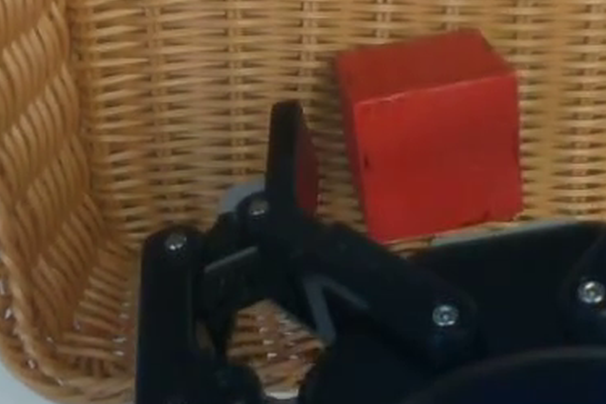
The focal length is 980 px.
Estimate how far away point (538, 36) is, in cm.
34.8
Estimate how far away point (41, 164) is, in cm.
31.2
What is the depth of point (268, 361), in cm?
31.9
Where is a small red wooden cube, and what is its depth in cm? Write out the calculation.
Location: (431, 117)
Edge pixels: (349, 149), (518, 118)
Size in the image = √((518 − 349)² + (149 − 118)²) = 172 px
Physical size ≈ 5.2 cm
Depth = focal length × physical size / size in the image = 980 × 5.2 / 172 = 29.6 cm
